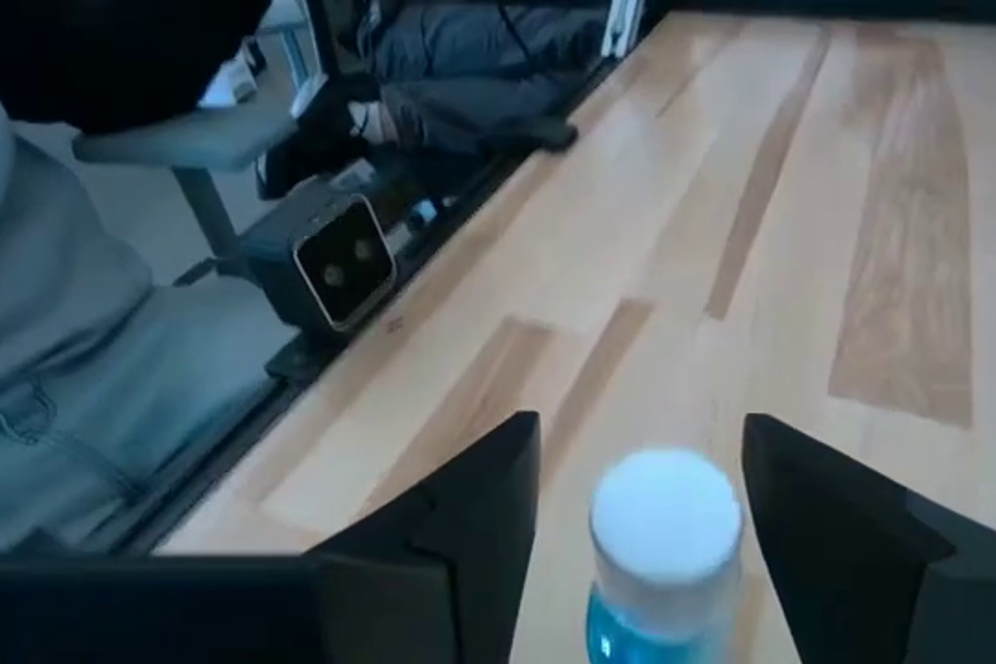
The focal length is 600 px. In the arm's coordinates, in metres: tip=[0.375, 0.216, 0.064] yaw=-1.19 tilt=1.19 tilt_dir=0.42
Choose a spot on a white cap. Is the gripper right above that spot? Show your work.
White cap: at (668, 521)
Going straight down, the gripper lands at: (652, 612)
Error right in the picture: about 0.002 m
Error up in the picture: about -0.024 m (measured in the arm's xy plane; from this camera angle, the point appears above the landing spot)
Picture right, in the arm's axes = (cos(yaw), sin(yaw)) = (cos(-1.19), sin(-1.19)) = (0.372, -0.928)
Picture up, in the arm's axes = (-sin(yaw), cos(yaw)) = (0.928, 0.372)
Move = error right * picture right + error up * picture up = 0.002 * (0.372, -0.928) + (-0.024) * (0.928, 0.372) = (-0.022, -0.011) m
Goal = tip + move = (0.375, 0.216) + (-0.022, -0.011) = (0.353, 0.205) m
Length of the move = sqrt((-0.022)^2 + (-0.011)^2) = 0.025 m
Lined up (within 0.02 m)? 0.025 >= 0.02, so no
